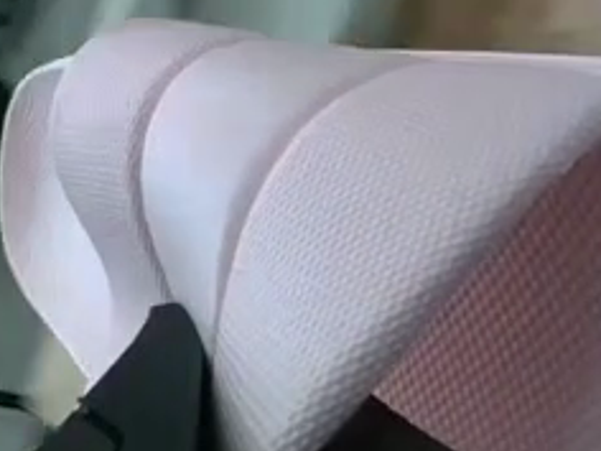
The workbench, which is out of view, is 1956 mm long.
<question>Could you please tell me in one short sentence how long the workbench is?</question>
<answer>The workbench is 1956 mm long.</answer>
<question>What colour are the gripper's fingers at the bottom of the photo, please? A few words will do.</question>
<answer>Black or very dark</answer>
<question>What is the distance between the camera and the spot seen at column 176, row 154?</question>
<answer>About 0.121 meters.</answer>
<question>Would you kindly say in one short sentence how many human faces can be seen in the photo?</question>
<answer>There are no human faces in the photo.</answer>
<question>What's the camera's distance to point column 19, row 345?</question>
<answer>About 2.419 meters.</answer>
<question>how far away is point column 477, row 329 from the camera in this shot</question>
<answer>About 0.118 meters.</answer>
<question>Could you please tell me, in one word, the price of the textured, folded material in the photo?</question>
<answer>Unknown</answer>
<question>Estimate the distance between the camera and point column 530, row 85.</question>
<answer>About 0.096 meters.</answer>
